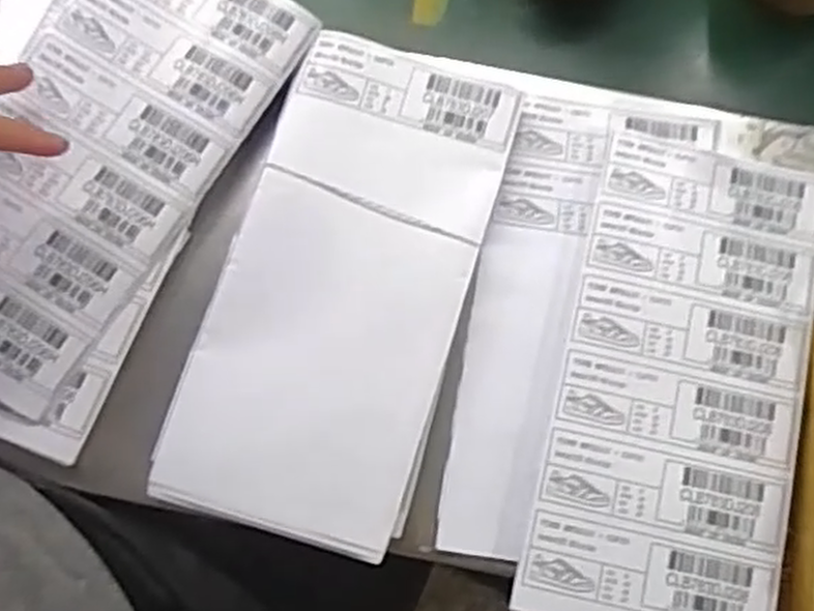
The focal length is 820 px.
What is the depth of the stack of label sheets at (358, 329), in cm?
41.1
